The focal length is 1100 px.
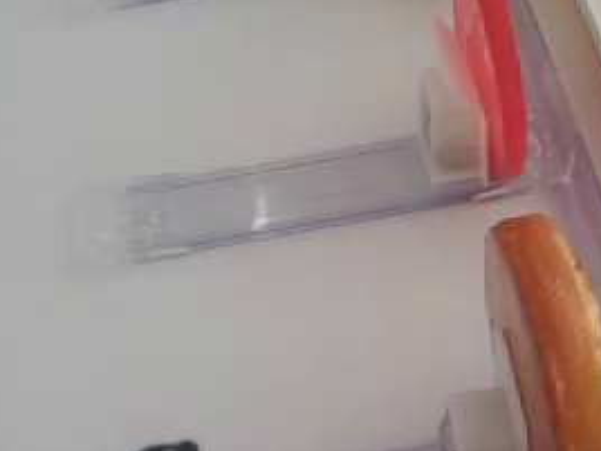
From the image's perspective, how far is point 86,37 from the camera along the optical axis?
1.556 ft

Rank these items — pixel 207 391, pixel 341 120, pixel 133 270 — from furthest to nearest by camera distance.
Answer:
pixel 341 120, pixel 133 270, pixel 207 391

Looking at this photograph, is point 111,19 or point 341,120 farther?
point 111,19

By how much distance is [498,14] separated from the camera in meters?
0.343

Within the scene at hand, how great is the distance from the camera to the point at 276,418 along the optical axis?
353mm

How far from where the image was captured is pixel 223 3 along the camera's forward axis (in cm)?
47.8

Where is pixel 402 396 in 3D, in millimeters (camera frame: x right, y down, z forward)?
(33, 55, 352)

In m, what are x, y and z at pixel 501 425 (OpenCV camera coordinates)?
(0.054, 0.054, 0.291)

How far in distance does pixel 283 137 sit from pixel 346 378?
10.9cm

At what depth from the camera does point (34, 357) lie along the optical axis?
1.246ft

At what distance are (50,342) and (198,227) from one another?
0.209 feet

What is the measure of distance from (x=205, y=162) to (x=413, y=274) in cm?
9.6

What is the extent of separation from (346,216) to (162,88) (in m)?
0.101

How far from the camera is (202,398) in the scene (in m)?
0.361

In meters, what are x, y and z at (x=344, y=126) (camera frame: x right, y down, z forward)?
(0.017, -0.038, 0.425)

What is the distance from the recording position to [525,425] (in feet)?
0.896

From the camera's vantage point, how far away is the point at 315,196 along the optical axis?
0.406m

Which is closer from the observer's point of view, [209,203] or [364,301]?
[364,301]

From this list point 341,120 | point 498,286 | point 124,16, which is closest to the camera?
point 498,286

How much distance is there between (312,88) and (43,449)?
0.171 m

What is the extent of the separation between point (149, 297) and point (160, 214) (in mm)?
36

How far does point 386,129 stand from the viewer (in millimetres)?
423

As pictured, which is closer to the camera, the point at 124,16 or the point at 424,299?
the point at 424,299
